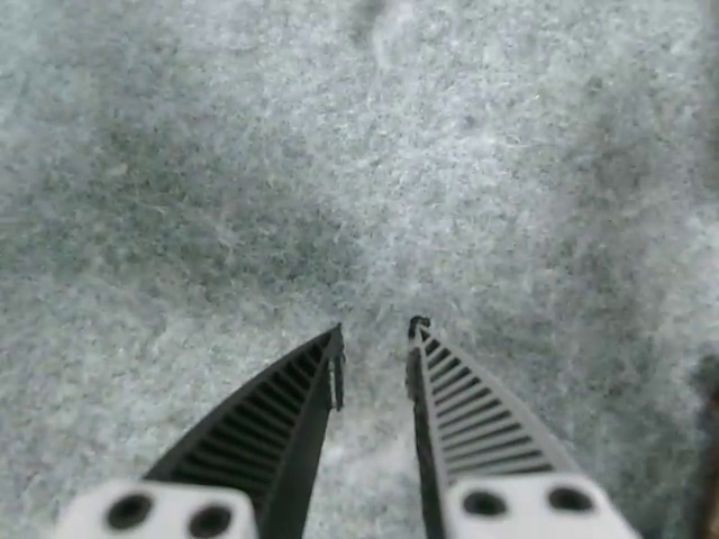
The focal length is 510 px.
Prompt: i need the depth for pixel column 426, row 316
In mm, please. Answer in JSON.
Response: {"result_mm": 160}

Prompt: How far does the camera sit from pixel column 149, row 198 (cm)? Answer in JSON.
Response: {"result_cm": 16.0}

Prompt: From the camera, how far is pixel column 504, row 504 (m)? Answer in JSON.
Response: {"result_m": 0.073}

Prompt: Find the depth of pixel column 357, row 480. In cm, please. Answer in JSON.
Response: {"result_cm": 15.5}

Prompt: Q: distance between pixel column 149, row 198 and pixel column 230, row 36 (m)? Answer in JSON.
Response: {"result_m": 0.059}

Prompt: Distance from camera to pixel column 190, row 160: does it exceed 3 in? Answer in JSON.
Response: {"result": true}

